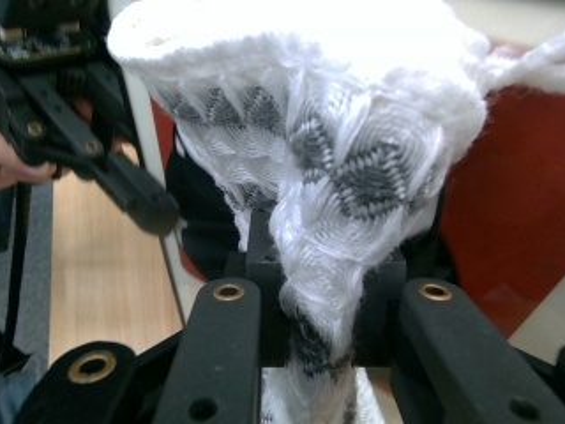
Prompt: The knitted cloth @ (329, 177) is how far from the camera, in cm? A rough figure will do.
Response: 6 cm

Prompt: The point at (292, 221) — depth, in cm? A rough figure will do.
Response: 7 cm

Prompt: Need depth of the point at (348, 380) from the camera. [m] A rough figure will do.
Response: 0.08 m

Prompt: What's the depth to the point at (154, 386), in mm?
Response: 65 mm

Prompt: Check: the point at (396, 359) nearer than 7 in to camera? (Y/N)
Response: Y

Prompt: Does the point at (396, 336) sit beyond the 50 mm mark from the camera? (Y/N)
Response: Y

